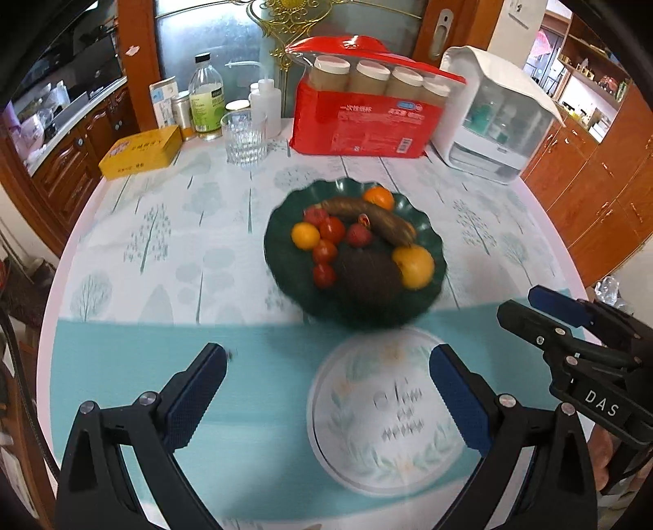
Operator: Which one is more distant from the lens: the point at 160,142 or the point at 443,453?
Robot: the point at 160,142
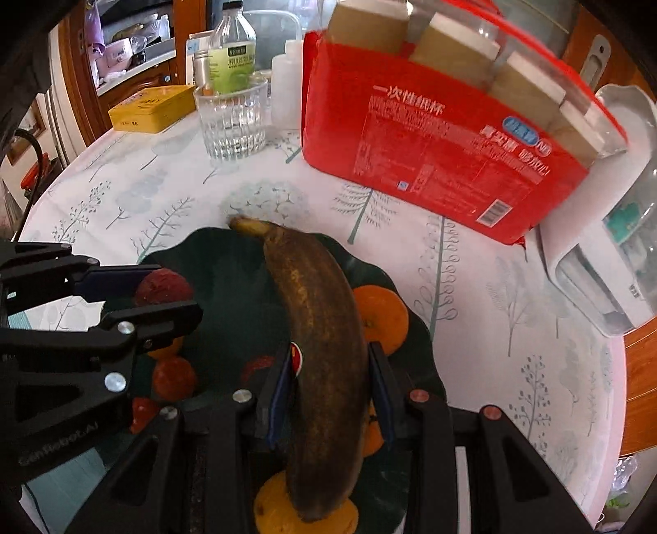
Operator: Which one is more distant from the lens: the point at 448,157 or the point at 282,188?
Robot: the point at 282,188
